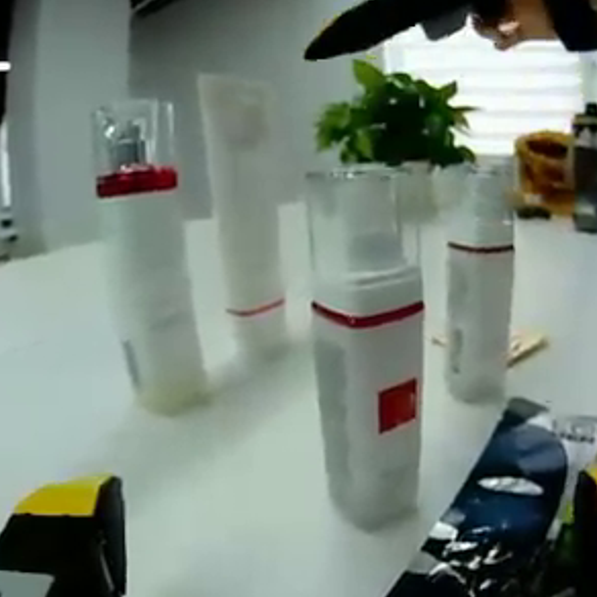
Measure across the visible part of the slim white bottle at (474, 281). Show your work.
Physical span ≈ 3.3 cm
Edges: (446, 281), (512, 281)
Span in pixels = 512 - 446 = 66 px
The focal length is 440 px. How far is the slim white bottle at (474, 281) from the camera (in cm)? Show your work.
Distance = focal length * physical span / span in pixels = 440 * 3.3 / 66 = 22.0 cm
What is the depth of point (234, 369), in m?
0.273
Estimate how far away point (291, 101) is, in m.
2.680
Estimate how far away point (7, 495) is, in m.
0.137
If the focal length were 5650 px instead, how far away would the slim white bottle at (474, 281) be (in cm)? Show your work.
Distance = focal length * physical span / span in pixels = 5650 * 3.3 / 66 = 282.5 cm
